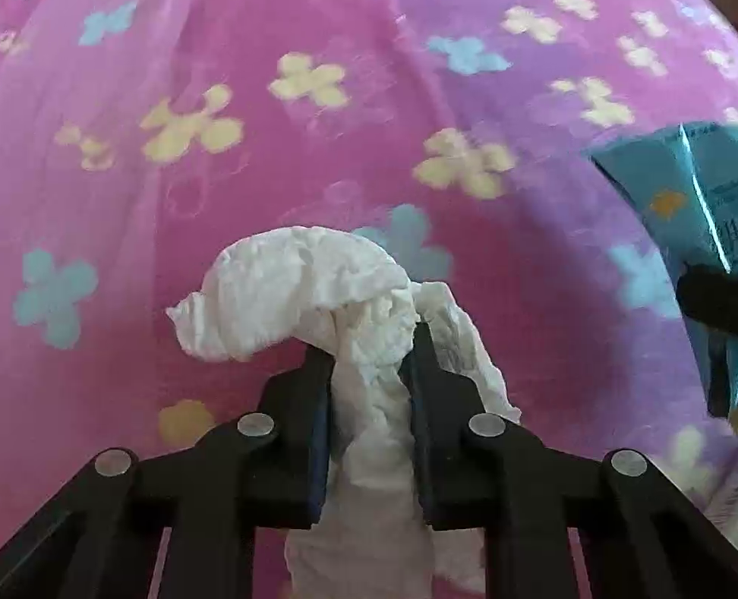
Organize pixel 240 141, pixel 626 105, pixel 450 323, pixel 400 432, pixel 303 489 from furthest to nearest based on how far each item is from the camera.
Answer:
1. pixel 626 105
2. pixel 240 141
3. pixel 450 323
4. pixel 400 432
5. pixel 303 489

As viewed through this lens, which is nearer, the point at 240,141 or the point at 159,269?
the point at 159,269

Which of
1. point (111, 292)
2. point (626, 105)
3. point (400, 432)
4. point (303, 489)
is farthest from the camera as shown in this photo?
point (626, 105)

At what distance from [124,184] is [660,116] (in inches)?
11.48

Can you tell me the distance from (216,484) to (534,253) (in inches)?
5.79

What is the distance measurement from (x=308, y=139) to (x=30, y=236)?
12.1 cm

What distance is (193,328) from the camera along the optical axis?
0.343 feet

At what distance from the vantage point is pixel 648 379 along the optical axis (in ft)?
0.521

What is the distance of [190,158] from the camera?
0.556 feet

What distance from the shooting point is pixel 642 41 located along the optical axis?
0.268 meters

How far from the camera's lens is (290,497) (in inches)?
2.66

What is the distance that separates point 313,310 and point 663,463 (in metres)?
0.146

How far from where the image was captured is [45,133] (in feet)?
0.538

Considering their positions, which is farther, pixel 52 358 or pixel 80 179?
pixel 80 179

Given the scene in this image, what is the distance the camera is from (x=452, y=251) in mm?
169

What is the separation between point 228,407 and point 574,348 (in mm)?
120

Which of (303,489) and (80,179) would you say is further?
(80,179)

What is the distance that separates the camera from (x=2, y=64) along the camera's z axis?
17.7 cm

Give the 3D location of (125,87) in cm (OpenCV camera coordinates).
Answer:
(-11.5, -9.5, 18.0)

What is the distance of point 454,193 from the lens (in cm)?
18.0

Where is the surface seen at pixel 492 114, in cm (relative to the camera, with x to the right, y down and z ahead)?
(5.9, -8.6, 20.3)

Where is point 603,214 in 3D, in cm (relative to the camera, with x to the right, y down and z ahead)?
(10.5, -3.5, 18.8)

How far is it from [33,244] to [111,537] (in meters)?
0.141
